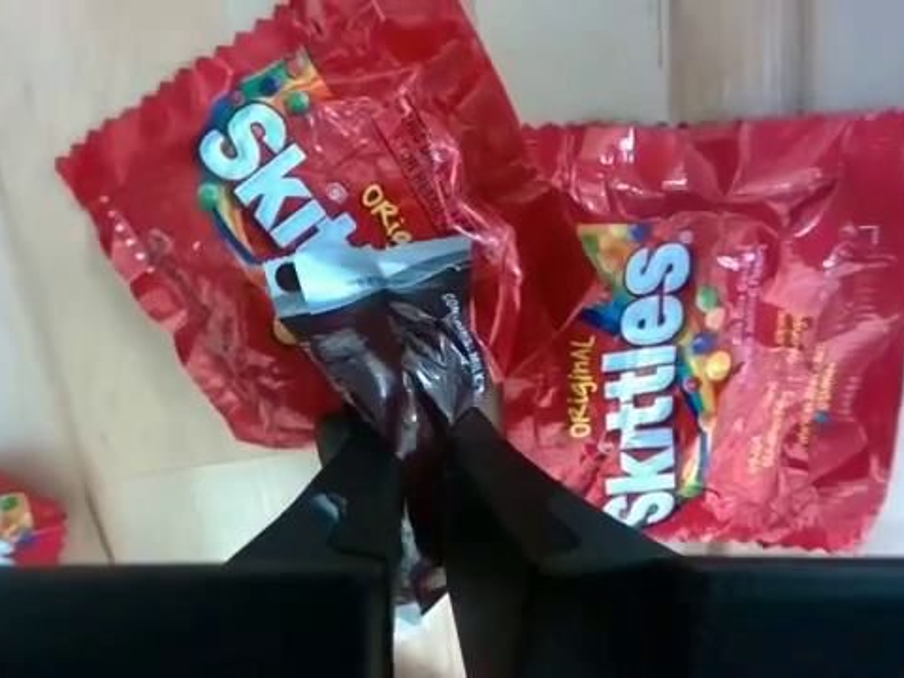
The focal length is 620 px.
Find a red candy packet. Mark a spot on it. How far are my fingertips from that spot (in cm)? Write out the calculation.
Where the fingertips would meet: pixel (427, 440), depth ≈ 10.9 cm
Red candy packet: pixel (703, 403), depth ≈ 11.0 cm
Ahead = object depth − fingertip depth = 11.0 − 10.9 = 0.1 cm
Right of the fingertips ≈ 5.0 cm
Down from the fingertips ≈ -0.6 cm
Total distance = √(ahead² + right² + down²) = √(0.1² + 5.0² + (-0.6)²) = 5.0 cm
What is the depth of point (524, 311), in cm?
10.2
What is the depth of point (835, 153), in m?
0.101
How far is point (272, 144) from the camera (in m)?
0.097
